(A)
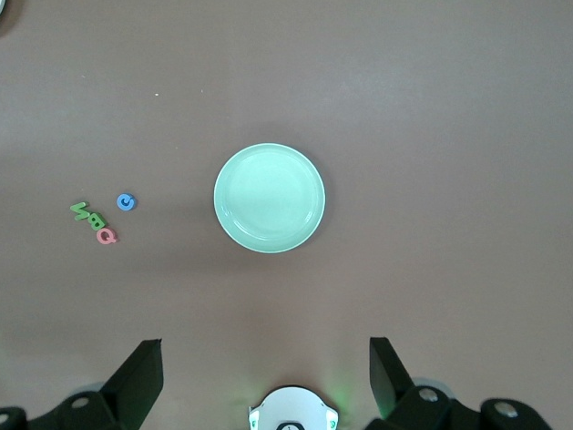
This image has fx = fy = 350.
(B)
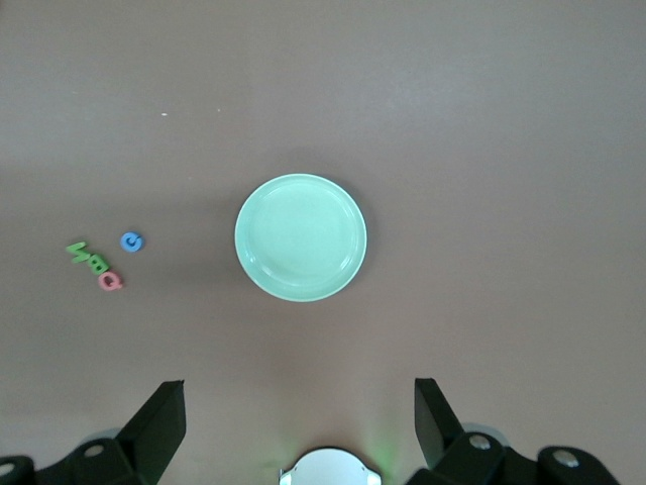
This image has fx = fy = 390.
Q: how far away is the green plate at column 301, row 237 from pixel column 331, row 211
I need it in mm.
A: 63 millimeters
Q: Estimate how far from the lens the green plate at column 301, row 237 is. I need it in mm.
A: 610 millimeters
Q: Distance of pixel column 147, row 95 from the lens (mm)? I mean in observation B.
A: 567 millimeters
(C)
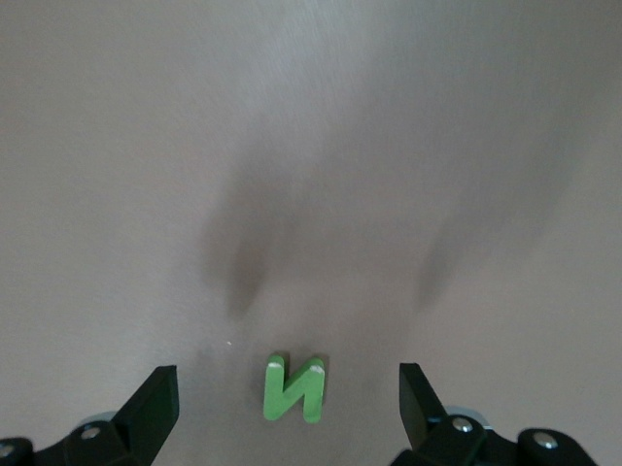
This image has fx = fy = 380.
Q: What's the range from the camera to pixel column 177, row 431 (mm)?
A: 203 millimeters
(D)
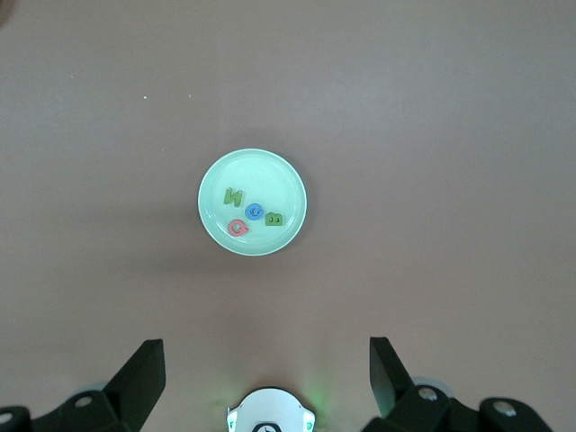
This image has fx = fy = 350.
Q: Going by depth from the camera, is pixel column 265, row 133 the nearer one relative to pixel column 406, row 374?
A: no
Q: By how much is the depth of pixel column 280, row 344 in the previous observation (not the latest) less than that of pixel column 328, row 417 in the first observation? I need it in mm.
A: 523 millimeters
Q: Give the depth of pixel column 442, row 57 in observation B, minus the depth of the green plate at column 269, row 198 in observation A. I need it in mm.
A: -110 millimeters
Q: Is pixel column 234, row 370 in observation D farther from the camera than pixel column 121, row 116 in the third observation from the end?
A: yes
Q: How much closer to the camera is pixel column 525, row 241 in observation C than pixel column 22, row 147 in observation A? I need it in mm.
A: 467 millimeters
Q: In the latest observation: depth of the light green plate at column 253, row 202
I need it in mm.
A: 659 millimeters
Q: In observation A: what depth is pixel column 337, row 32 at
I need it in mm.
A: 590 millimeters
